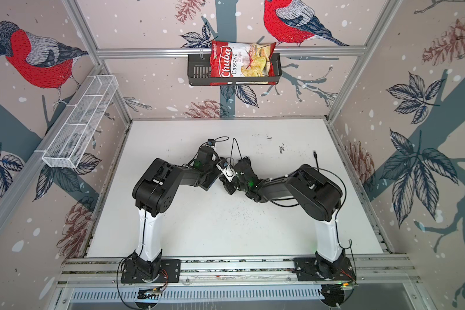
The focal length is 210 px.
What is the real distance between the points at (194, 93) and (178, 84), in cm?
9.6
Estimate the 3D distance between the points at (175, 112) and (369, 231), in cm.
108.5
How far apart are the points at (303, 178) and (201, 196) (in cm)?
48.1
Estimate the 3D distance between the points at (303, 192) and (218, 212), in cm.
44.9
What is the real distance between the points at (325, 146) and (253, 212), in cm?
54.5
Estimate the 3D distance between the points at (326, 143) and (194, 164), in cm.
74.1
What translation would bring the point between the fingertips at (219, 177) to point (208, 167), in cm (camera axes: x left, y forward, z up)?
4.9, -8.8, 6.0
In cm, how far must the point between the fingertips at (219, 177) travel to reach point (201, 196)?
12.1
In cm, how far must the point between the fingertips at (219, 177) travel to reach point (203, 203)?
14.0
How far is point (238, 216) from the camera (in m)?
0.876
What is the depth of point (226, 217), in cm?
87.0
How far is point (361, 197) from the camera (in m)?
0.954
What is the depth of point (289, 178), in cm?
57.8
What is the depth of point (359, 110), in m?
1.018
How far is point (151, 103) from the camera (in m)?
1.225
